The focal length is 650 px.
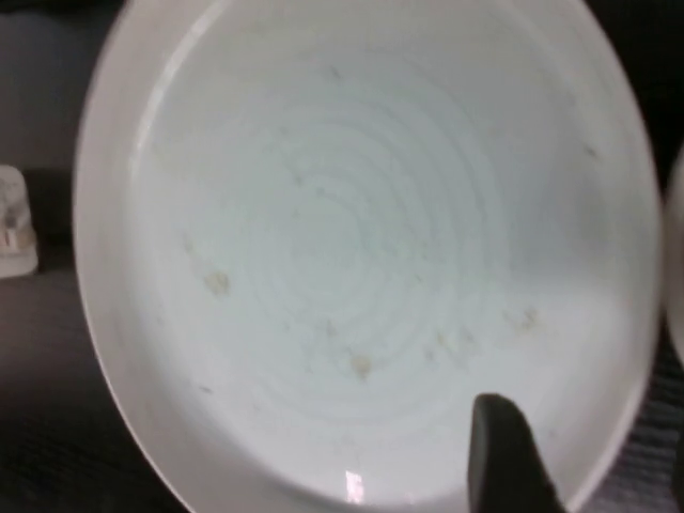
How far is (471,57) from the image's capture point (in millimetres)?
180

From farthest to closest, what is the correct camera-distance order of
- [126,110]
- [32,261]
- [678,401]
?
[32,261] > [126,110] > [678,401]

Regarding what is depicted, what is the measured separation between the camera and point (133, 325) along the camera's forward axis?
0.250 m

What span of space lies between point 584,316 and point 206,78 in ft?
0.493

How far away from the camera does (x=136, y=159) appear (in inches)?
9.86

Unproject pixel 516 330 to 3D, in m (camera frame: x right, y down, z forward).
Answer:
(0.048, 0.017, 0.179)

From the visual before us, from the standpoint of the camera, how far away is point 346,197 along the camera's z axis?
0.206m

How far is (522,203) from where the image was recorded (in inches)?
6.90

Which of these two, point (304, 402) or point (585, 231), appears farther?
point (304, 402)

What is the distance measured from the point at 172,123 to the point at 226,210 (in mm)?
39

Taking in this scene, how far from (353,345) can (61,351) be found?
157mm

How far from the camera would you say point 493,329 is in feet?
0.598

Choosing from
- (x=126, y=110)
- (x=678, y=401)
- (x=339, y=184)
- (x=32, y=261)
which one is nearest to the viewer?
(x=678, y=401)

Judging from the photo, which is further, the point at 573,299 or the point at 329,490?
the point at 329,490

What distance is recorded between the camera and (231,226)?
23.3 cm

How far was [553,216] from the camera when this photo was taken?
0.171 metres

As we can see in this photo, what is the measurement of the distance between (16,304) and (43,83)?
0.104 metres

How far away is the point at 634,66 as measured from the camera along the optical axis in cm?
15.8

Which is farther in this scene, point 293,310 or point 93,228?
point 93,228

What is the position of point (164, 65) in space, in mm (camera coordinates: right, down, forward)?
(-63, -74, 235)

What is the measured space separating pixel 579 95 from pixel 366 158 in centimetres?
6.4

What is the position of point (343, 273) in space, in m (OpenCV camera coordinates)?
(0.001, 0.001, 0.208)

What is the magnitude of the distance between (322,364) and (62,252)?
0.472 ft
